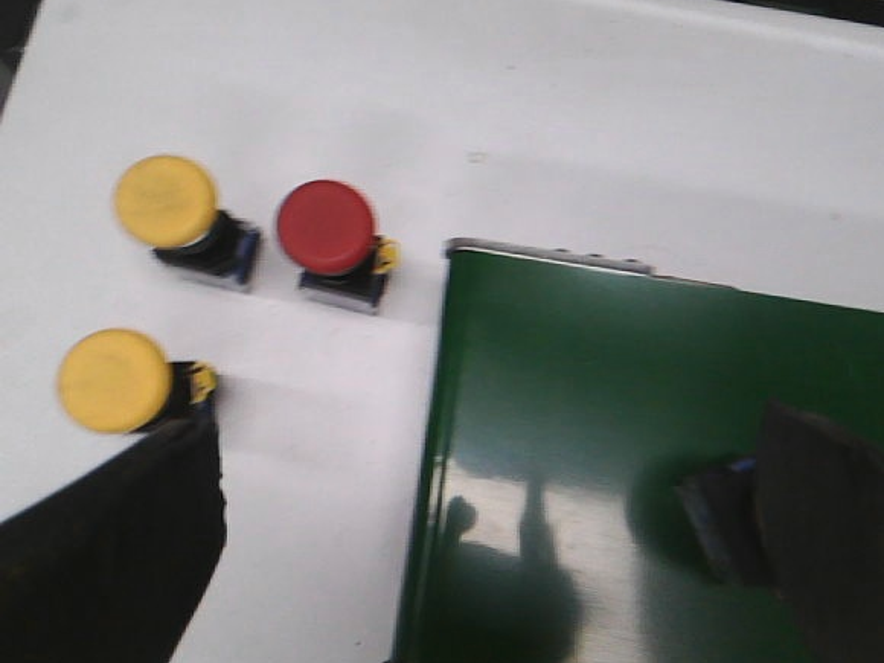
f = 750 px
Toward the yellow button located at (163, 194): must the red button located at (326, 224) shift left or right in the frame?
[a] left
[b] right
a
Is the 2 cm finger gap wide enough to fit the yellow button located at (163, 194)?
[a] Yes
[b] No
b
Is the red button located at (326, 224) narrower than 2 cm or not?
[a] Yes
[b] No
b
